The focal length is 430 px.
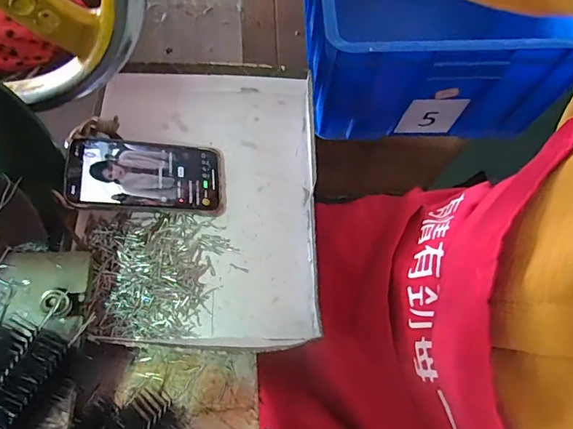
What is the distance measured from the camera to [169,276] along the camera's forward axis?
401 mm

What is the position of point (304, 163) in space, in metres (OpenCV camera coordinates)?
(0.019, -0.056, 0.482)

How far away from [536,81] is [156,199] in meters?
0.601

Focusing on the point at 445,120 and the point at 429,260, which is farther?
the point at 445,120

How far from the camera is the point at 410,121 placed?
802 mm

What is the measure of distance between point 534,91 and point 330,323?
518 millimetres

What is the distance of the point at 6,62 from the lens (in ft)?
1.471

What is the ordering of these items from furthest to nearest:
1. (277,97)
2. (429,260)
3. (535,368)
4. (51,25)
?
1. (277,97)
2. (429,260)
3. (51,25)
4. (535,368)

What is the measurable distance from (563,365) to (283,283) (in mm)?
248

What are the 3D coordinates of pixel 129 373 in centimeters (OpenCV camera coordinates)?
(-13.7, 14.0, 36.9)

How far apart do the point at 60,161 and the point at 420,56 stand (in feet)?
1.598

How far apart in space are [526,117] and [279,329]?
2.068 ft

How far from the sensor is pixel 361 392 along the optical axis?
44.2 centimetres

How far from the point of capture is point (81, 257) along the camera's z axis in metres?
0.340

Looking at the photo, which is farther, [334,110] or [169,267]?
[334,110]

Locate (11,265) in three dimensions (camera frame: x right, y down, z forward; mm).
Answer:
(-223, 42, 333)

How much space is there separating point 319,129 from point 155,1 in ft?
1.170

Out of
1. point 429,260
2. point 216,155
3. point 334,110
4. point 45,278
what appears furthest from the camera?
point 334,110

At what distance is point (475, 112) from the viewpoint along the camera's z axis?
30.36 inches

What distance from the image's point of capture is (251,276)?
416 millimetres

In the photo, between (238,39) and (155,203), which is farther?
(238,39)

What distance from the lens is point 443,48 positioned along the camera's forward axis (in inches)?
23.96

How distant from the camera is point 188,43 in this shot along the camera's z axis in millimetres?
525
